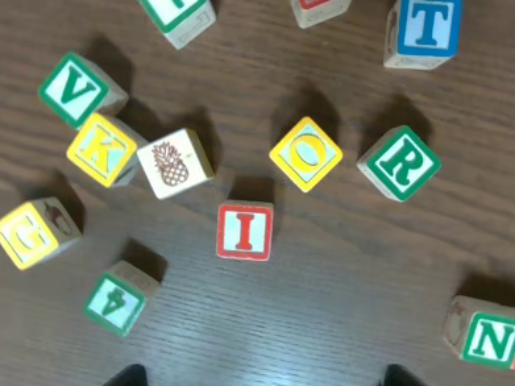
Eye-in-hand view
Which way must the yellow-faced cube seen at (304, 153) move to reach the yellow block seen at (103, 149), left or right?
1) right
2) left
2
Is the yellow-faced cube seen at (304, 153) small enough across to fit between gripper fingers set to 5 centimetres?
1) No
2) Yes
2
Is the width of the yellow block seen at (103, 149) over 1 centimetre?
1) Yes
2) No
1
